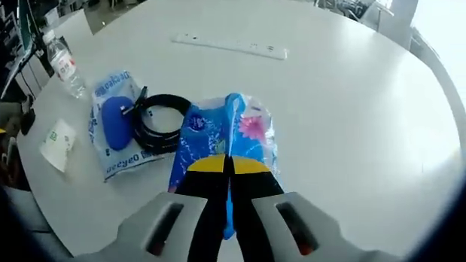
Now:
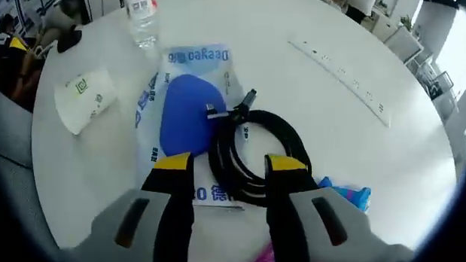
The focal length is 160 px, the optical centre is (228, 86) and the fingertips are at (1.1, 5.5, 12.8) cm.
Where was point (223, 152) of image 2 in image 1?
[138, 130]
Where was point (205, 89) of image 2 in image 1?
[121, 101]
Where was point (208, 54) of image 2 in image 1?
[116, 79]
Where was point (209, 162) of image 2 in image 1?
[135, 139]
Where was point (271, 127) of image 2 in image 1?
[165, 103]
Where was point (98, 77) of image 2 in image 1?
[60, 126]
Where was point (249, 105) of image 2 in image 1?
[145, 96]
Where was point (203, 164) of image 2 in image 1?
[133, 142]
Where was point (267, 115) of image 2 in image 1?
[158, 97]
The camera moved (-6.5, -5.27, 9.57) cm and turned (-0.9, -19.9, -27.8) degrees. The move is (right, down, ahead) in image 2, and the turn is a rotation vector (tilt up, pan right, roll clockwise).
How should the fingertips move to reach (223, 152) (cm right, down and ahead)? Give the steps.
In image 1: (138, 130)
Lens distortion: too large to triangulate
Depth by eye ≈ 14.0 cm
Right of the camera ≈ -0.5 cm
Down from the camera ≈ 6.1 cm
Offset = (right, down, depth) − fingertips = (-0.5, 6.1, 14.0) − (1.1, 5.5, 12.8) = (-1.6, 0.6, 1.2) cm
Is that point where the fingertips would close? maybe
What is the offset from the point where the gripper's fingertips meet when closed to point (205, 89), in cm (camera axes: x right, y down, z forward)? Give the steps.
In image 1: (121, 101)
Lens distortion: too large to triangulate
Depth by eye ≈ 19.0 cm
Right of the camera = (x − centre x) × depth / focal length = (205 − 228) × 19.0 / 160 = -2.7 cm
Down from the camera = (y − centre y) × depth / focal length = (89 − 86) × 19.0 / 160 = 0.4 cm
Offset = (right, down, depth) − fingertips = (-2.7, 0.4, 19.0) − (1.1, 5.5, 12.8) = (-3.8, -5.1, 6.2) cm
Is that point where the fingertips would close? no
